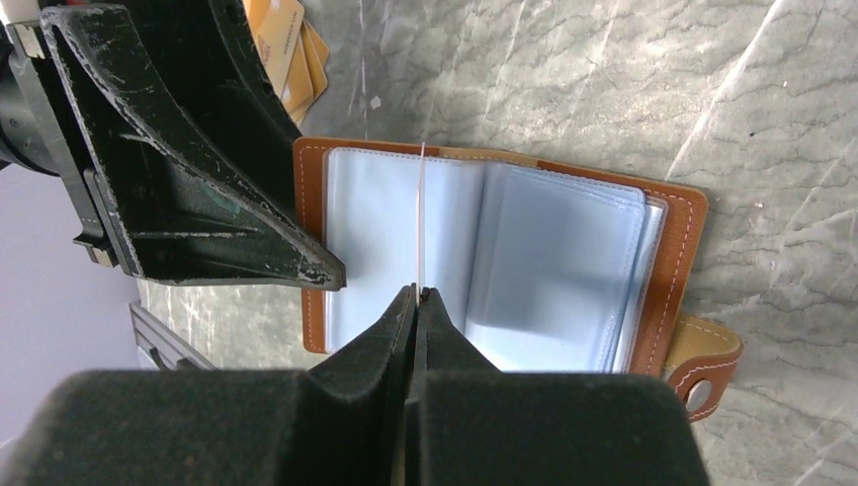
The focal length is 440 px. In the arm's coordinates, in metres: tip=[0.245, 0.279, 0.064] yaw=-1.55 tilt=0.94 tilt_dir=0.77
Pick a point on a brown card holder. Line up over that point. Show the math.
Brown card holder: at (686, 351)
Spot straight below the gripper: (484, 272)
Offset right in the picture ~ 0.072 m
Offset up in the picture ~ -0.013 m
Picture right, in the arm's axes = (cos(yaw), sin(yaw)) = (cos(-1.55), sin(-1.55)) = (0.021, -1.000)
Picture up, in the arm's axes = (-sin(yaw), cos(yaw)) = (1.000, 0.021)
Move = offset right * picture right + offset up * picture up = 0.072 * (0.021, -1.000) + (-0.013) * (1.000, 0.021) = (-0.011, -0.072) m
Goal = tip + move = (0.245, 0.279) + (-0.011, -0.072) = (0.234, 0.207) m
Length of the move = sqrt((-0.011)**2 + (-0.072)**2) = 0.073 m
Lined up before moving (within 0.02 m)? 0.073 >= 0.02, so no
